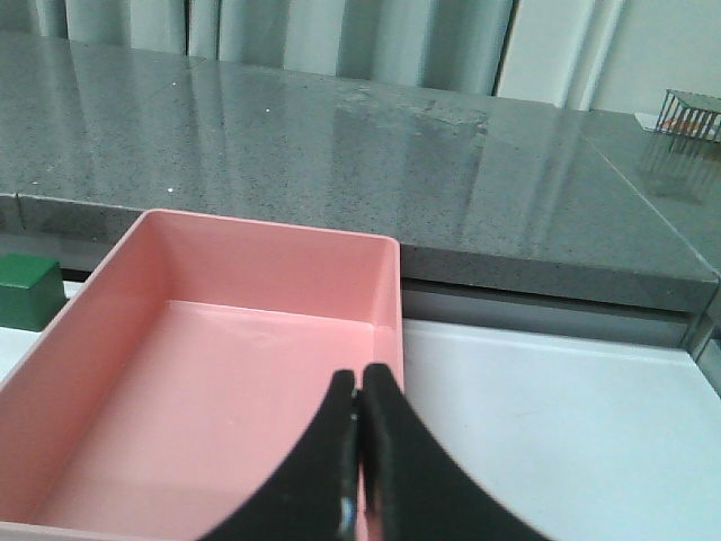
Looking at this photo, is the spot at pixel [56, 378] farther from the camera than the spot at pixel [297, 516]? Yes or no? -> Yes
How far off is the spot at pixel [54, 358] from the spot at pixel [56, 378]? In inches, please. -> 0.6
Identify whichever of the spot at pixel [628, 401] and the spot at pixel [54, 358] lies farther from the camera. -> spot at pixel [628, 401]
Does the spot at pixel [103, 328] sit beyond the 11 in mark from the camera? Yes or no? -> Yes
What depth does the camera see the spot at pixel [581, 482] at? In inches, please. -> 17.6
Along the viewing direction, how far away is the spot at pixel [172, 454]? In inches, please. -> 16.2
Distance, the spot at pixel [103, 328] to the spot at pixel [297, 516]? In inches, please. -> 16.7
